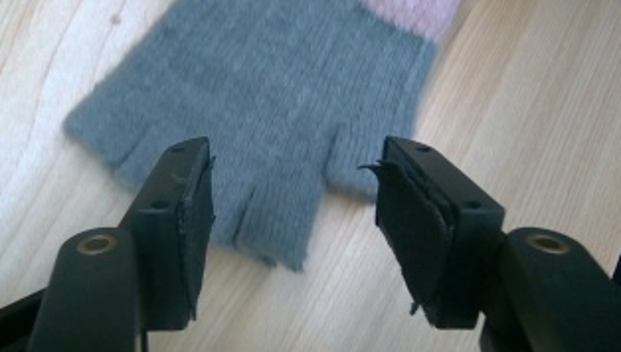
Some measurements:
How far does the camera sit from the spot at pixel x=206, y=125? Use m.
Seen from the camera, the spot at pixel x=206, y=125 lies at a depth of 0.160 metres.
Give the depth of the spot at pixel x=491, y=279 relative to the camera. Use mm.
The z-distance from the camera to the spot at pixel x=491, y=279 is 81 millimetres.
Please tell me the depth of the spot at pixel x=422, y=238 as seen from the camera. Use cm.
From the lens, the spot at pixel x=422, y=238 is about 9.0 centimetres away.
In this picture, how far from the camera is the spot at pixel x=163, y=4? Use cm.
The spot at pixel x=163, y=4 appears at a camera distance of 16.9 centimetres.
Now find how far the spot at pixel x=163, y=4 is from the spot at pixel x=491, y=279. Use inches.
The spot at pixel x=163, y=4 lies at a distance from the spot at pixel x=491, y=279 of about 6.1 inches.
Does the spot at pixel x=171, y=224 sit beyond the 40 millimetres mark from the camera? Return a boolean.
True
